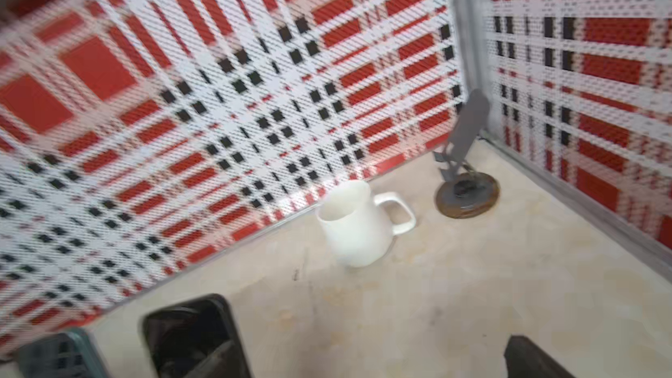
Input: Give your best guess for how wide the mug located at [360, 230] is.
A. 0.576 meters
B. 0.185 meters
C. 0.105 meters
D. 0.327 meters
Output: C
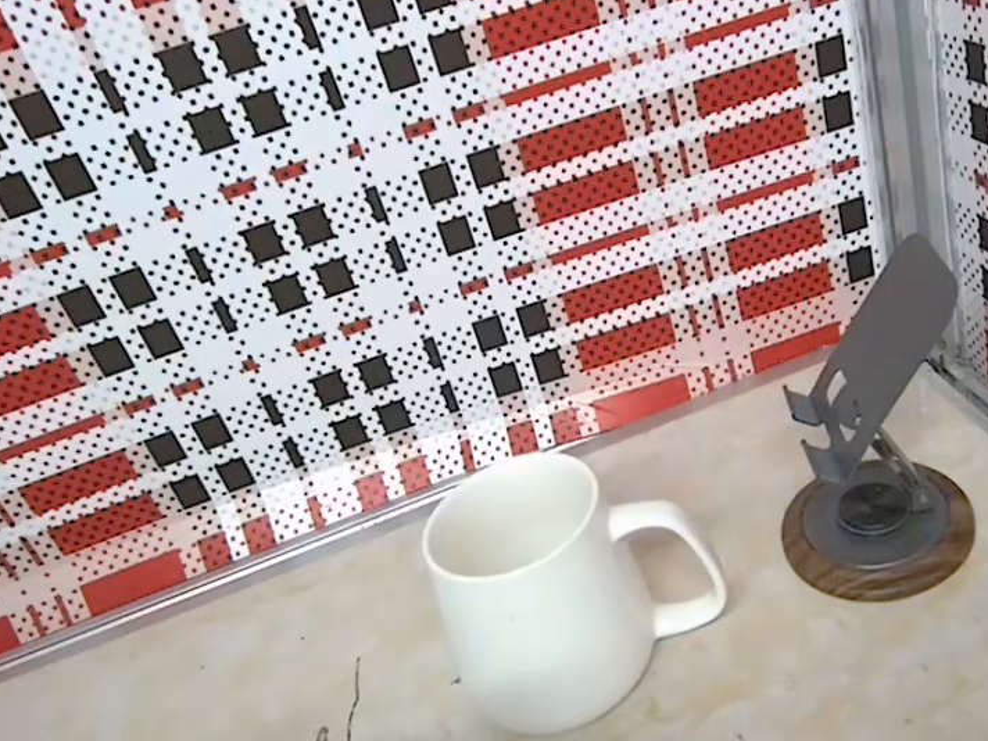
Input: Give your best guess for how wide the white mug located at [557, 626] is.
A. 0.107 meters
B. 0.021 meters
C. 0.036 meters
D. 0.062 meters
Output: A
